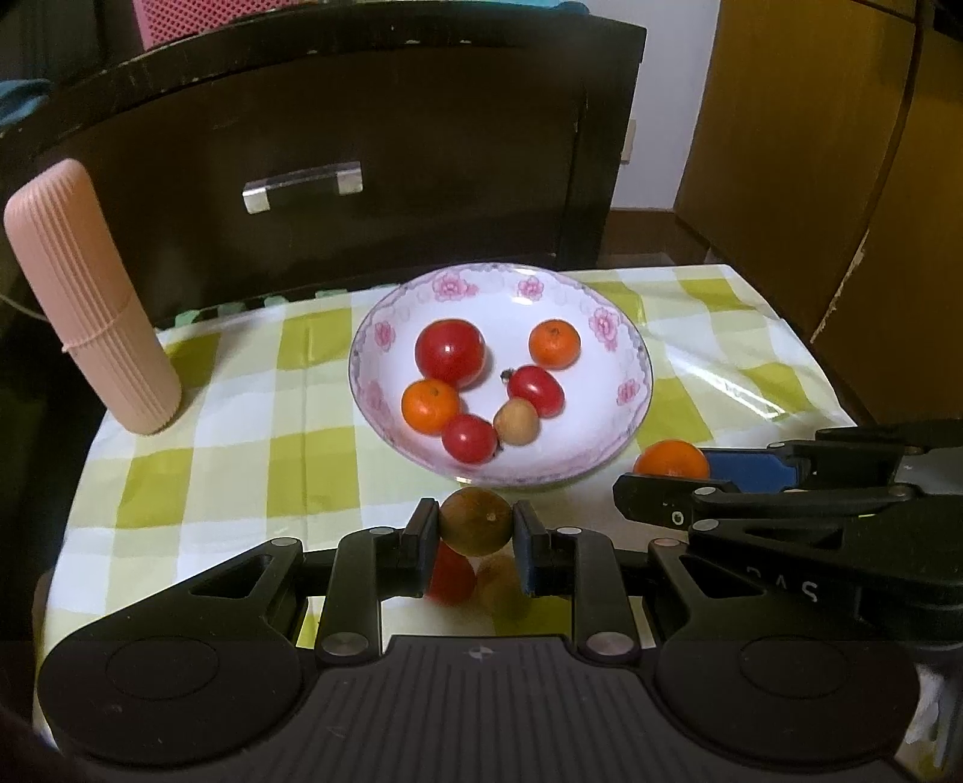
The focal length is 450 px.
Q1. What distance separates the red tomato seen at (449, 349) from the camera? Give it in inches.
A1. 10.2

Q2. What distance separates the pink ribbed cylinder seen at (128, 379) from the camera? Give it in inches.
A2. 8.6

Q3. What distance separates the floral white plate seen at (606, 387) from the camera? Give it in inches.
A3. 11.0

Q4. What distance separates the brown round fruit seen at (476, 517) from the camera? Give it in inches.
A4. 5.6

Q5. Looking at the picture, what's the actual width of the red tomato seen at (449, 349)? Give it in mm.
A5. 42

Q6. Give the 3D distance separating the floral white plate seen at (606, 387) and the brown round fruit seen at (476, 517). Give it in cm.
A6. 16.6

